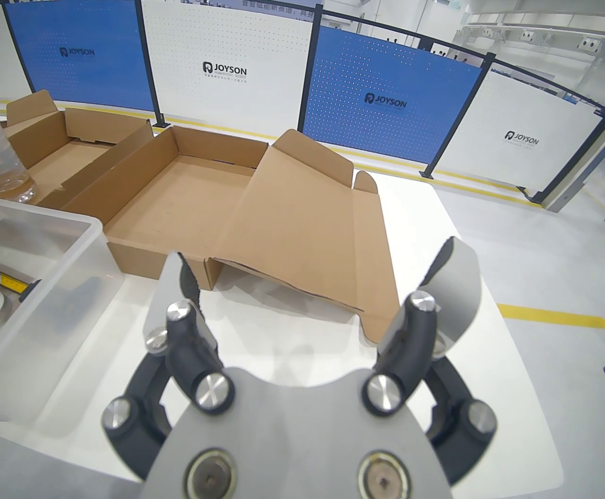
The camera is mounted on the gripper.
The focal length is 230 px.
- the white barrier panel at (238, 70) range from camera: 201.2 cm
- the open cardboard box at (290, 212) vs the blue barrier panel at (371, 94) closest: the open cardboard box
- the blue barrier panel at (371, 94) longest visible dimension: 141.9 cm
